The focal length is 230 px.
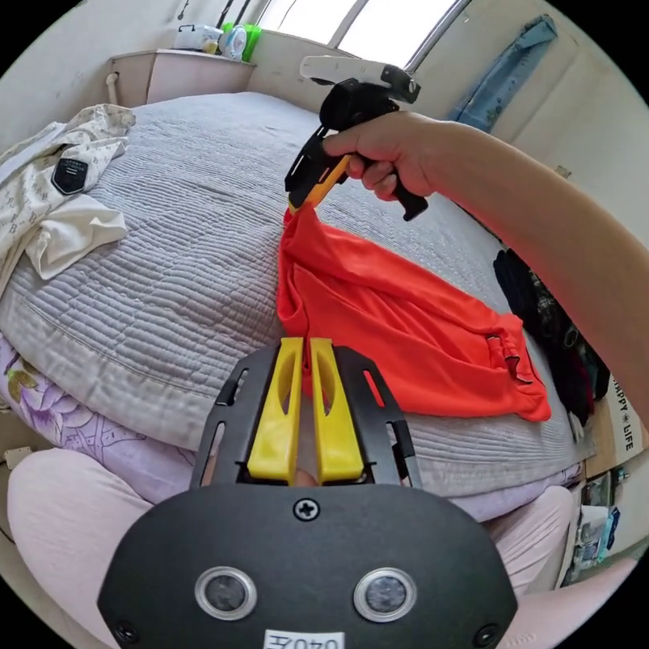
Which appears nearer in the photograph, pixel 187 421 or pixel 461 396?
pixel 187 421

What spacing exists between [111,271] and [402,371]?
324 mm

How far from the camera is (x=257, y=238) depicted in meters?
0.262

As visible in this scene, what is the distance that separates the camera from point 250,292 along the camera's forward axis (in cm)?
21.2

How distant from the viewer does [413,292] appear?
316mm

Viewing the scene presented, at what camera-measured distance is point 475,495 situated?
0.217 metres

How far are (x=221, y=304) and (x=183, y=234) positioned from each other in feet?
0.364

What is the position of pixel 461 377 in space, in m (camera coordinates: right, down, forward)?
(0.192, 0.071, 0.278)

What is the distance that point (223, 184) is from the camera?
31.0 cm

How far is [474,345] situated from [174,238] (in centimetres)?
46.5

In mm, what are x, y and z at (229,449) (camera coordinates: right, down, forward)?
(-30, 40, 62)

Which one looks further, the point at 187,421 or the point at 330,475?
the point at 187,421

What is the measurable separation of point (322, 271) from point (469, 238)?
995 millimetres

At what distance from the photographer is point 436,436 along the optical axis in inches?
9.13

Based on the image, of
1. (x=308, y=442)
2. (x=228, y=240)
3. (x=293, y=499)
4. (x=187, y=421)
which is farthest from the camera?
(x=228, y=240)

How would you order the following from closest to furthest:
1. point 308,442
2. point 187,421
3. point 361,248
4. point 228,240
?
point 187,421 < point 308,442 < point 228,240 < point 361,248

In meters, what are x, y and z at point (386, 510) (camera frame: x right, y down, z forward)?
(0.016, 0.045, 0.043)

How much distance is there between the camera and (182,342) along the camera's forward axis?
0.161m

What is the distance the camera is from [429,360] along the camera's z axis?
0.263 m

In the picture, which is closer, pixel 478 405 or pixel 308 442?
pixel 308 442

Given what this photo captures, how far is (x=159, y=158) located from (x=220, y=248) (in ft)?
1.012

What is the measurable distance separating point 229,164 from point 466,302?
544 mm

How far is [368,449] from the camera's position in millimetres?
66
